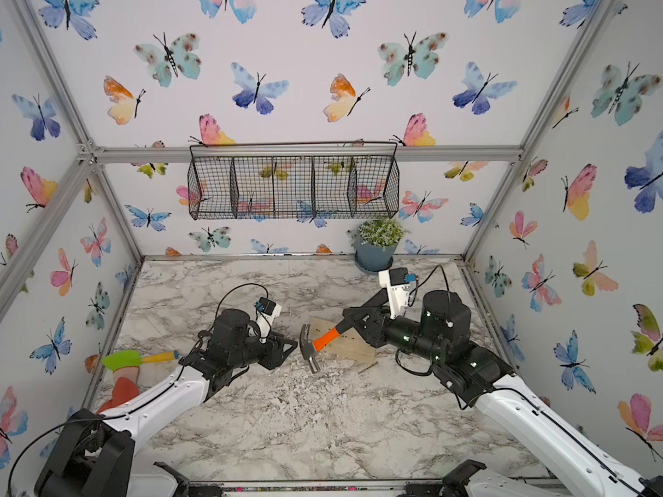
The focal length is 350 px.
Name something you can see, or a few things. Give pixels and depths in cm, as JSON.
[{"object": "green spatula yellow handle", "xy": [118, 360], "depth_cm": 99.1}, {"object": "blue pot green plant", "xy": [375, 241], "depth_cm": 109.8}]
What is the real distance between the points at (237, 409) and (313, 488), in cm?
25.8
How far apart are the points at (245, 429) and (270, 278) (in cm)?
49.9
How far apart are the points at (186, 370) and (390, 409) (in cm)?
55.6
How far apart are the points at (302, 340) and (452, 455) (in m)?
0.456
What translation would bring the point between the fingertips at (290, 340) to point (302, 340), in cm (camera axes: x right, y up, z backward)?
2.5, 0.8, 5.3
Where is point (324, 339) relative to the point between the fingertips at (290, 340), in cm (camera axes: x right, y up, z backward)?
7.2, 1.5, 9.4
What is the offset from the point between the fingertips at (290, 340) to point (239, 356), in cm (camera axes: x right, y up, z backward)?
-10.5, -1.2, 13.3
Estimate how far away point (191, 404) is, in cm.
57.4
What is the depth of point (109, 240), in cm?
110.9
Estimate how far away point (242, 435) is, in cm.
85.2
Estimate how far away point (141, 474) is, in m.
0.558
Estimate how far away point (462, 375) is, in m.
0.520
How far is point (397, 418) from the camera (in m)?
0.877
